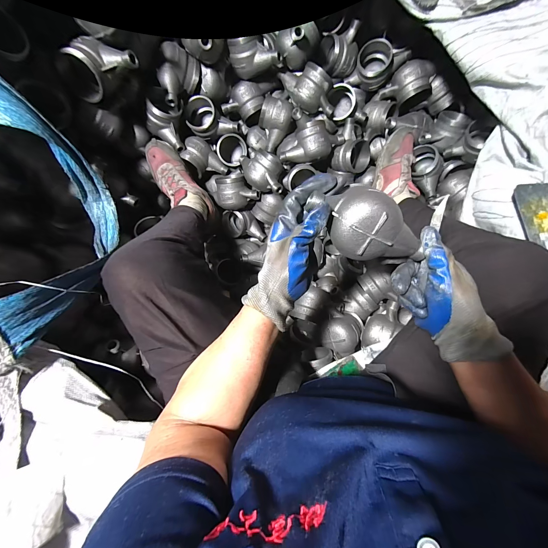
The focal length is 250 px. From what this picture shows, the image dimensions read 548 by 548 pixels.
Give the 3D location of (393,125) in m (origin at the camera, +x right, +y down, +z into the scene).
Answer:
(0.292, -0.364, 0.616)

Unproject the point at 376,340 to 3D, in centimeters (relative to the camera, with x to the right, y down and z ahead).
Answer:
(20.2, 13.1, 49.8)

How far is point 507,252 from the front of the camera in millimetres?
357

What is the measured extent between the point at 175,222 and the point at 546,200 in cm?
61.8

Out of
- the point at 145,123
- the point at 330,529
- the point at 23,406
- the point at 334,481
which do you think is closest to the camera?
the point at 330,529

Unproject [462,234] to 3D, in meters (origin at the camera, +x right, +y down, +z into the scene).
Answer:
(0.321, -0.068, 0.429)

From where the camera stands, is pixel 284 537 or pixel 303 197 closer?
pixel 284 537

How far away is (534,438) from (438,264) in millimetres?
186

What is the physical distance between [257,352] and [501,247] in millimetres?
380

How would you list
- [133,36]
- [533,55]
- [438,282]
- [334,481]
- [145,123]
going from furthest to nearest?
[145,123], [133,36], [533,55], [438,282], [334,481]

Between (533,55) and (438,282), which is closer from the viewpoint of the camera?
(438,282)

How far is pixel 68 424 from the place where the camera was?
0.359 metres

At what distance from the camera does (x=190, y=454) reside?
0.212m

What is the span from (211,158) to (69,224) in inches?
13.78

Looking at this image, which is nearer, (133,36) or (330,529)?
(330,529)

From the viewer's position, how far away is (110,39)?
435 mm

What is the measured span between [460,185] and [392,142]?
0.191 m

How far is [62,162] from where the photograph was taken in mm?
394

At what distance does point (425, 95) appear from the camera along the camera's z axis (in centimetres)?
64.5

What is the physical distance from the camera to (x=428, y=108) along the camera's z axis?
67.4 centimetres

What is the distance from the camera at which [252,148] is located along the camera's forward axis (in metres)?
0.685

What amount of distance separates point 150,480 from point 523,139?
26.47 inches

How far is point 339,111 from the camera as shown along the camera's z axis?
68.8cm
